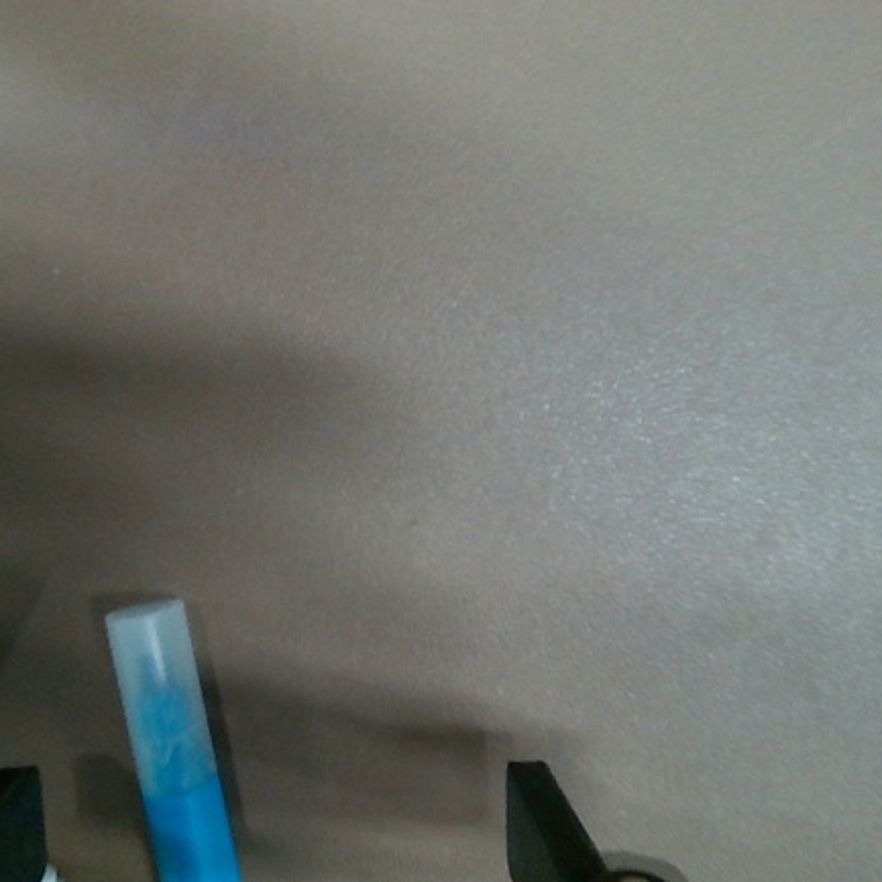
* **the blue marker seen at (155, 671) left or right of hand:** left
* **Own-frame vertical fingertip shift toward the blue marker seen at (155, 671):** up
